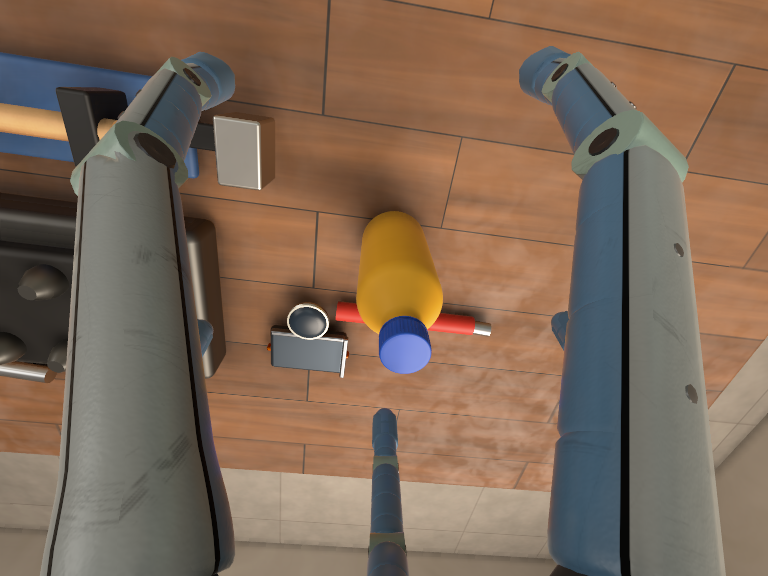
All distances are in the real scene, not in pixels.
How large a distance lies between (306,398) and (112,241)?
1.553ft

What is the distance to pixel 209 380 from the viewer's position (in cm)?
47.3

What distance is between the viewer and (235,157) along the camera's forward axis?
10.42 inches

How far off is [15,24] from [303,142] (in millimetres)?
239

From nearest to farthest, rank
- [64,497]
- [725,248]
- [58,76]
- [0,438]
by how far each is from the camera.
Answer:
[64,497], [58,76], [725,248], [0,438]

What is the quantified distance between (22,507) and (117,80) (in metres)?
2.827

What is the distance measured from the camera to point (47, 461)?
5.907 feet

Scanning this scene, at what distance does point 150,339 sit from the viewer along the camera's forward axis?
4.5 centimetres

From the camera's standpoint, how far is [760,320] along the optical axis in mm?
440

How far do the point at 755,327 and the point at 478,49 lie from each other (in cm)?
48.0

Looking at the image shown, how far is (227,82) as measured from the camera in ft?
0.401

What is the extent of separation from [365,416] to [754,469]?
7.597 ft

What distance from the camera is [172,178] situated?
6.6cm

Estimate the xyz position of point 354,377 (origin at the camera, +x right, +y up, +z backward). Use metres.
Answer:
(-0.039, -0.119, -0.474)

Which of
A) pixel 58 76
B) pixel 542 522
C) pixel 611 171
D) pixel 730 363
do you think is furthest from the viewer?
pixel 542 522

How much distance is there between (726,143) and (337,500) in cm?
220.4

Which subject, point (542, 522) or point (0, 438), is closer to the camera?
point (0, 438)

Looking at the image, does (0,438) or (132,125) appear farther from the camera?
(0,438)

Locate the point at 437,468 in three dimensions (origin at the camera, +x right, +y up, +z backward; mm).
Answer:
(85, -288, -569)

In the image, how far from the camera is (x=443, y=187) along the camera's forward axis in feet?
1.168

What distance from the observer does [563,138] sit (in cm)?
33.6

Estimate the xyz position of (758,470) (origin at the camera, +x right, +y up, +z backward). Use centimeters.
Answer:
(180.7, -88.1, -172.4)

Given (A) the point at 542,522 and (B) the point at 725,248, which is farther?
(A) the point at 542,522
